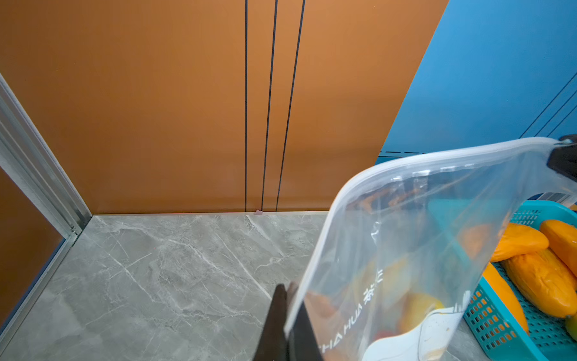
- Relative to the camera, is the point at (336, 47) farther off than the point at (246, 286)?
- no
- Depth check: which is nearer the camera, the point at (340, 158) or the point at (205, 124)?
- the point at (205, 124)
- Checking: how far is the point at (534, 28) from my camera right now? Spell it out.
- thirty-three centimetres
- What's the distance from my viewpoint to the point at (256, 206)? Spell it out.
- fifty-one centimetres
- How far is the point at (340, 158) from the point at (246, 286)? Spell it out.
- twenty-nine centimetres
